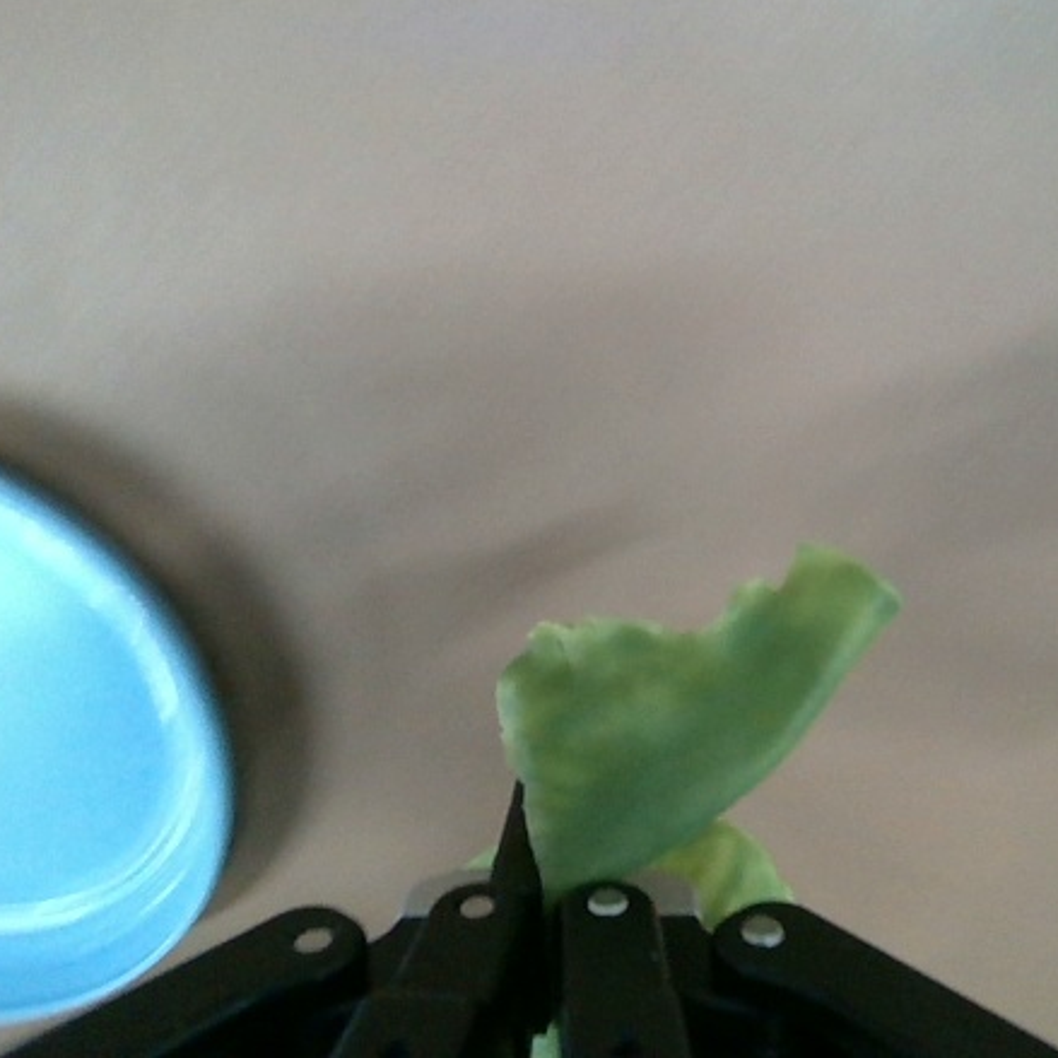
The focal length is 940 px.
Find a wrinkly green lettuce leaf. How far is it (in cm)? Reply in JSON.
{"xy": [639, 726], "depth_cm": 13.0}
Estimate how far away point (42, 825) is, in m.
0.29
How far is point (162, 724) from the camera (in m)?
0.27
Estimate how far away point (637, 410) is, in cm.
24.8
